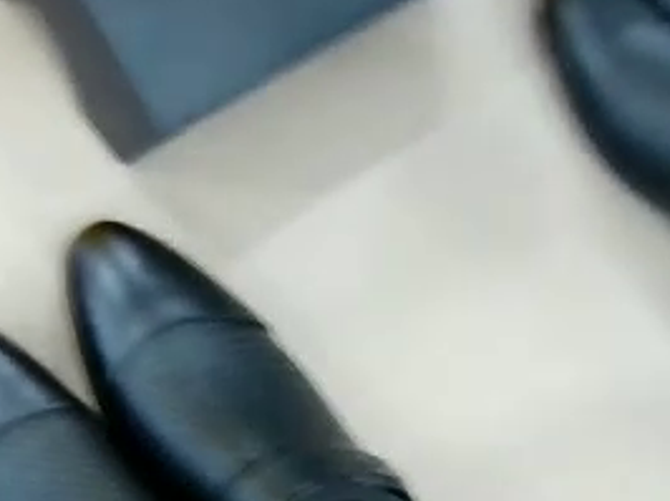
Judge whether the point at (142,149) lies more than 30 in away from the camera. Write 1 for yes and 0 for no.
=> 0
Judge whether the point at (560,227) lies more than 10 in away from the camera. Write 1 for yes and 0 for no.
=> 1
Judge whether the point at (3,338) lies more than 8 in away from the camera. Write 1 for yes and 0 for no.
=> 1
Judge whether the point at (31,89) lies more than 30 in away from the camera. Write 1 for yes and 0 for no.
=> 0
